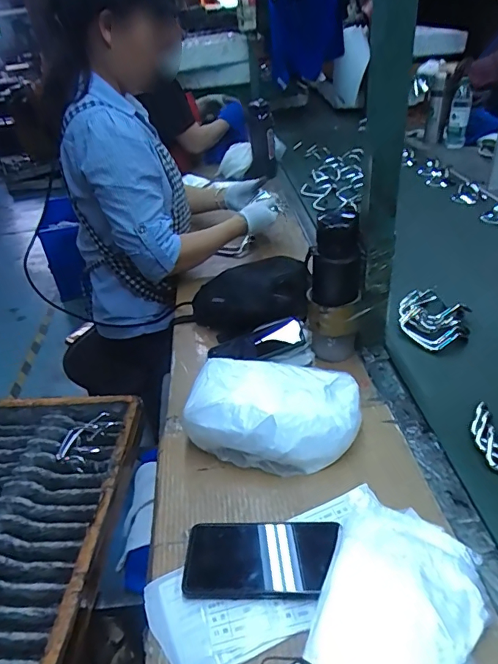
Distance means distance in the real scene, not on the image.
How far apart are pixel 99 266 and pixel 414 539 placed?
84.7cm

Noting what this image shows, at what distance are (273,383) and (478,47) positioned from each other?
2.230m

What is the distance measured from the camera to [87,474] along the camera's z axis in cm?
88.7

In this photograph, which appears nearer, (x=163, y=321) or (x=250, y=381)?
(x=250, y=381)

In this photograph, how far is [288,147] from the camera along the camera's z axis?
1.727 m

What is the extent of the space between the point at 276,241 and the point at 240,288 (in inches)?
12.68

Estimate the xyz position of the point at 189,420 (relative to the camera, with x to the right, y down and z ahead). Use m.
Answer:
(-0.074, 0.110, 0.586)

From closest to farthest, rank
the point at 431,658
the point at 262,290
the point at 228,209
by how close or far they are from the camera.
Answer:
1. the point at 431,658
2. the point at 262,290
3. the point at 228,209

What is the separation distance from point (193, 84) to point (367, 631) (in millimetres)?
2112

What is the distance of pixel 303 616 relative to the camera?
441mm

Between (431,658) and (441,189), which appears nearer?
(431,658)

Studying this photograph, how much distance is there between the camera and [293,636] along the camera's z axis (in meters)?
0.428

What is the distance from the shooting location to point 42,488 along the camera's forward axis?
0.852 meters

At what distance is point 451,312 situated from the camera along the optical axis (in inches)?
31.96

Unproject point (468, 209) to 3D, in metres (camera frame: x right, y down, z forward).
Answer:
(0.570, -0.318, 1.220)

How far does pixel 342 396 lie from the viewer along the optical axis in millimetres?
596

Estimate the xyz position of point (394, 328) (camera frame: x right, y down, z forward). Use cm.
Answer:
(25.0, -0.6, 80.9)

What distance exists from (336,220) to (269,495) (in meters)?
0.364

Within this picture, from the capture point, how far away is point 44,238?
2.578m

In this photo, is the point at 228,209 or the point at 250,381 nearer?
the point at 250,381

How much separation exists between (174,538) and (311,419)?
20.8 centimetres

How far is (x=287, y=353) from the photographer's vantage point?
75.4 centimetres

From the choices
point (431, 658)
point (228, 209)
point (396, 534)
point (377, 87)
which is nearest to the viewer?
point (431, 658)
